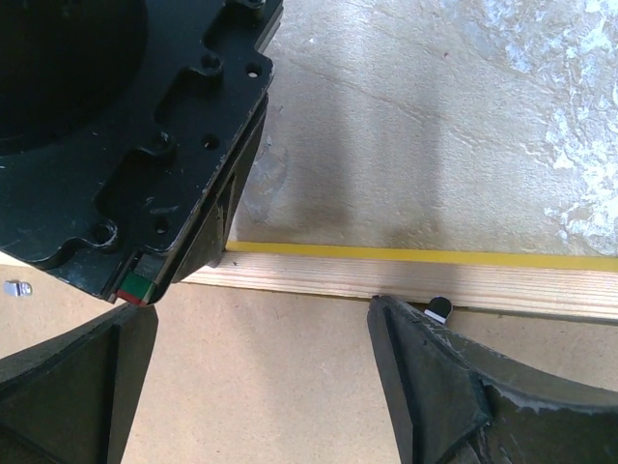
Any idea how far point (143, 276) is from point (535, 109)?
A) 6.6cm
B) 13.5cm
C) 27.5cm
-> B) 13.5cm
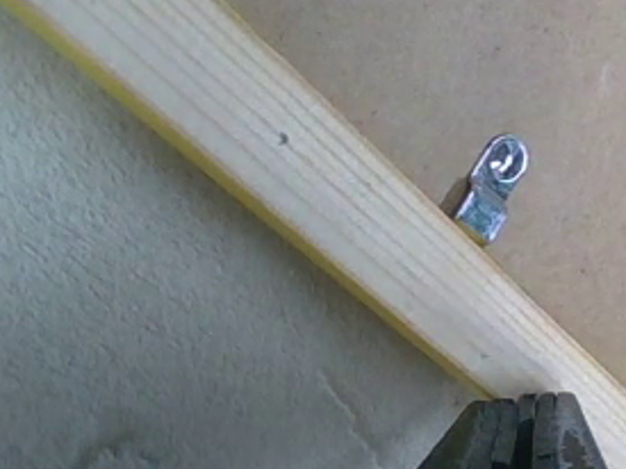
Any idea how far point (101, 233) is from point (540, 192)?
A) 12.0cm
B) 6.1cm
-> B) 6.1cm
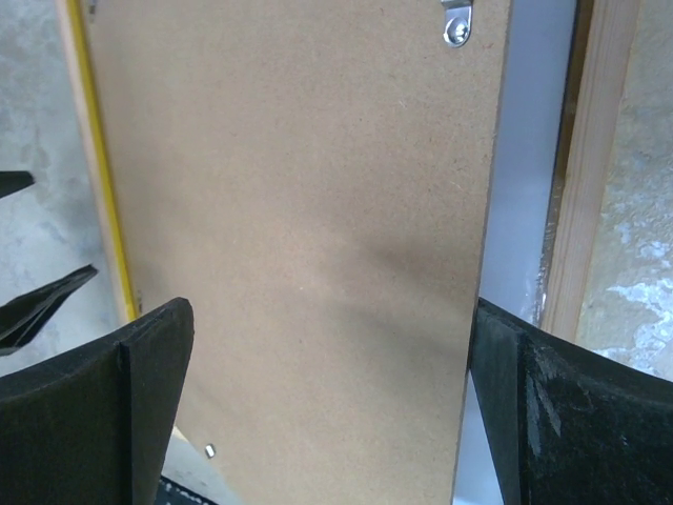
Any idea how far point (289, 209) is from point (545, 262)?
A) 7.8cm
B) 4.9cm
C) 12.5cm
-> C) 12.5cm
